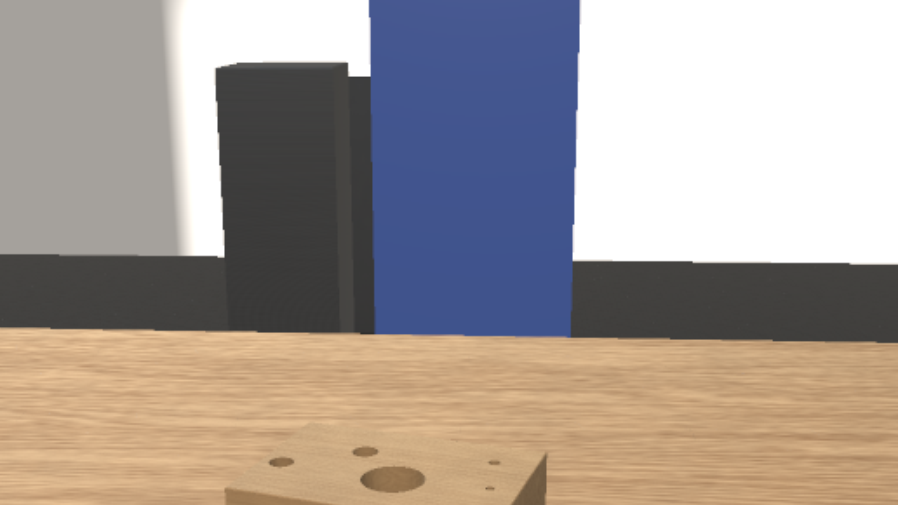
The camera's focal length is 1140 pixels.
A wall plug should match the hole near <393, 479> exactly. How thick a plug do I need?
Around 32 millimeters.
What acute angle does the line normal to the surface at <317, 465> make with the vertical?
Around 0°.
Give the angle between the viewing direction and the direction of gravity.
Around 78°.
